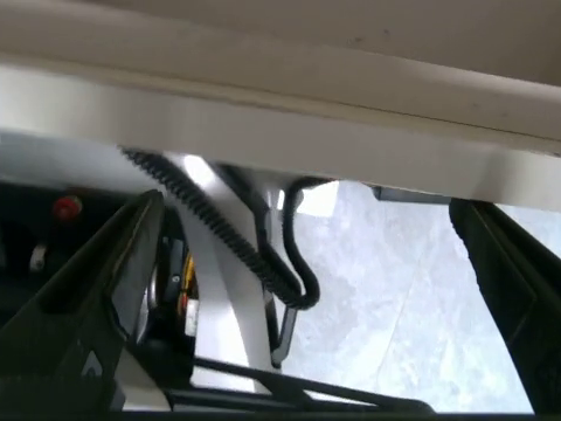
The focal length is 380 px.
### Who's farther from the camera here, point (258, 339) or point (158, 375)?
point (258, 339)

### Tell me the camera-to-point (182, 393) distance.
28.2 centimeters

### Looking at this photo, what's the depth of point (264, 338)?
53.3 centimeters

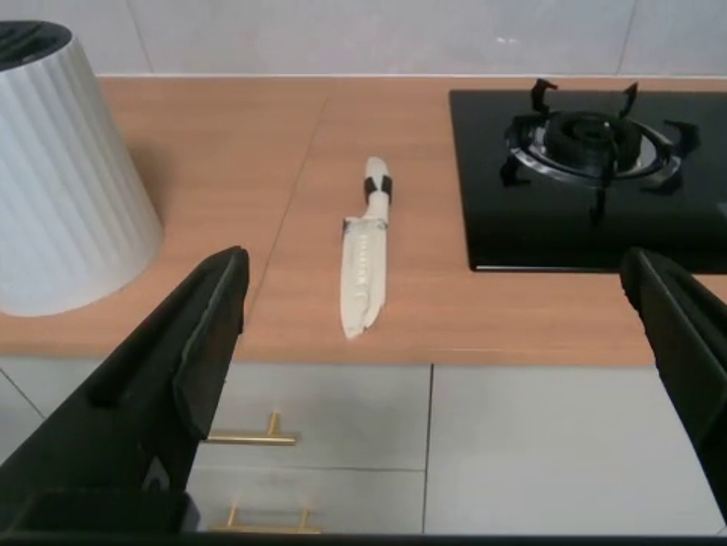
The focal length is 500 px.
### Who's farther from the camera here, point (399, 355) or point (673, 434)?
point (673, 434)

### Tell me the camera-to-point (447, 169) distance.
57.5 centimeters

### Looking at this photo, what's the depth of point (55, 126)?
36.8 centimeters

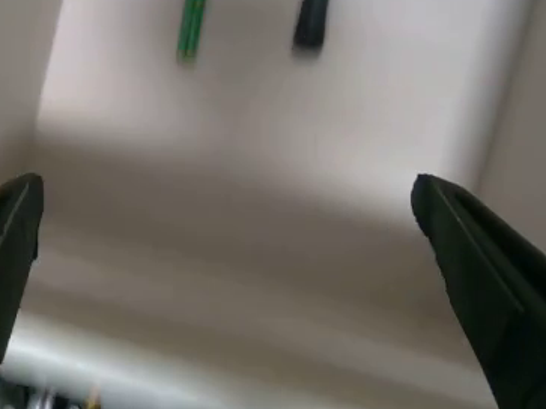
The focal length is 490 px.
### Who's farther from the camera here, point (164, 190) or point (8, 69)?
point (164, 190)

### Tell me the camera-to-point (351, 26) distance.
37.1 centimeters

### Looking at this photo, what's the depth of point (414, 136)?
38.3 centimeters

